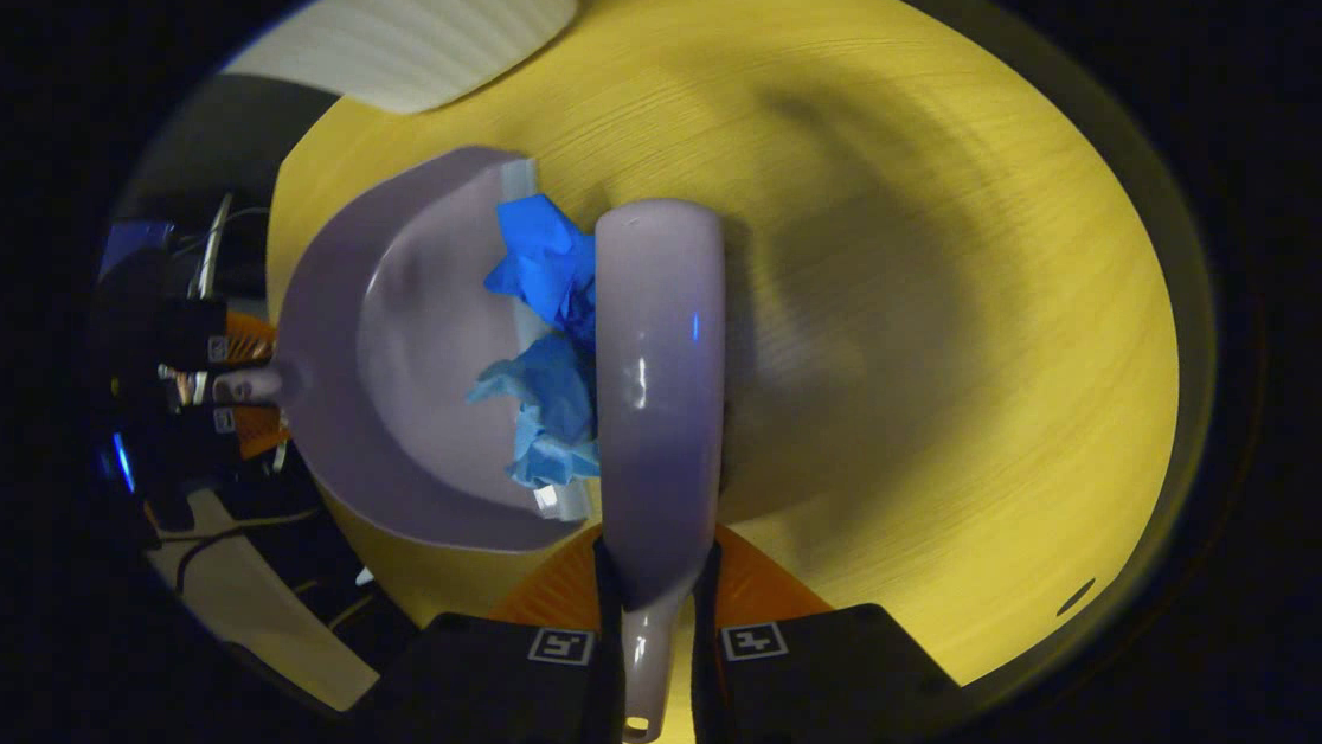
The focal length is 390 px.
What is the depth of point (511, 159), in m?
0.159
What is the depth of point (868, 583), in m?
0.137
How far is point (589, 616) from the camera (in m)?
0.083
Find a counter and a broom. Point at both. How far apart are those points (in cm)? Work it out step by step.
Counter: at (947, 287), depth ≈ 11.2 cm
Broom: at (656, 383), depth ≈ 9.8 cm
Difference in the image plane ≈ 12.7 cm
Depth difference = 11.2 − 9.8 = 1.4 cm
Distance = √(difference in the image plane² + depth difference²) = √(12.7² + 1.4²) = 12.8 cm
